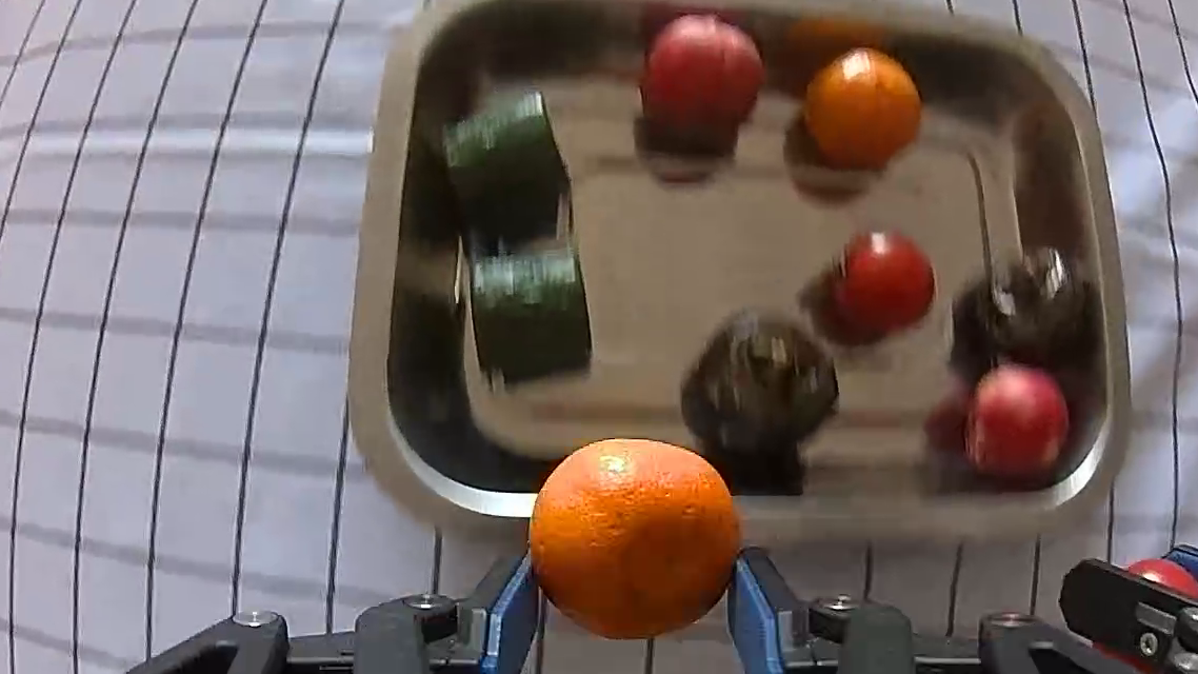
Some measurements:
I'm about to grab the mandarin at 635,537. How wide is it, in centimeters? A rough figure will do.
4 centimeters
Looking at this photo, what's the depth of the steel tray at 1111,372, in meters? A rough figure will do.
0.24 meters
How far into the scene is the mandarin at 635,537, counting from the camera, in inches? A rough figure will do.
5 inches
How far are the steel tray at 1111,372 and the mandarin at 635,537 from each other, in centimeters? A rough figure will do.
20 centimeters
